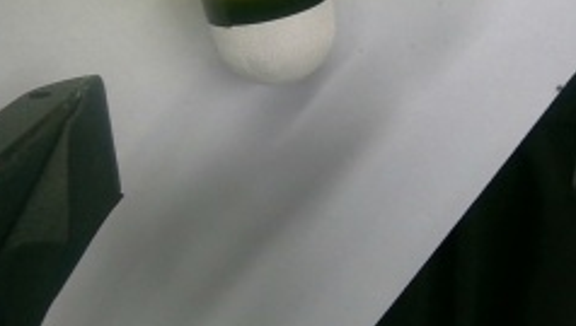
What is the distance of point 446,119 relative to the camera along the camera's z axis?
14.1 centimetres

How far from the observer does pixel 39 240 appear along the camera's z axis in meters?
0.073

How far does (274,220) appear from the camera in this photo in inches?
5.43

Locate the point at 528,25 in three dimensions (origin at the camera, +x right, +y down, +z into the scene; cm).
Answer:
(6.7, -3.8, 14.0)

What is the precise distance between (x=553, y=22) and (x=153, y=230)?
0.121 metres

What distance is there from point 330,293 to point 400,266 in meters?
0.021

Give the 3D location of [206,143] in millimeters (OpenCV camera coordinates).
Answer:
(-19, -5, 129)

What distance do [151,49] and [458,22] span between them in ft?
0.258

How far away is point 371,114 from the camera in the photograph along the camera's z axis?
5.37 inches

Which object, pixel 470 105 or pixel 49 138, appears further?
pixel 470 105

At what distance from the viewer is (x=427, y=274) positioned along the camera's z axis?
0.681ft

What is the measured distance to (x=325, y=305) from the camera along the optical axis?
0.147m

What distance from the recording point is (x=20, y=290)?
0.228 feet

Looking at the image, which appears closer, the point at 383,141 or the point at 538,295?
the point at 383,141

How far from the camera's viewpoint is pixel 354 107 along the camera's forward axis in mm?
135

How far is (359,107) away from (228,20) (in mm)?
48

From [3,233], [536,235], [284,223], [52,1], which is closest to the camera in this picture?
[3,233]

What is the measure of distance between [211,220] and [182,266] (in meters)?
0.014

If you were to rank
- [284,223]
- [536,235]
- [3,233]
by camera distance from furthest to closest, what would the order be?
[536,235] > [284,223] > [3,233]

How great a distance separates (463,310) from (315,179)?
11.0cm

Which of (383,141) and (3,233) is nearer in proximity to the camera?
(3,233)

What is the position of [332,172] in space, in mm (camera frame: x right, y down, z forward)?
(12, 2, 138)

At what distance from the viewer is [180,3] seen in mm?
120
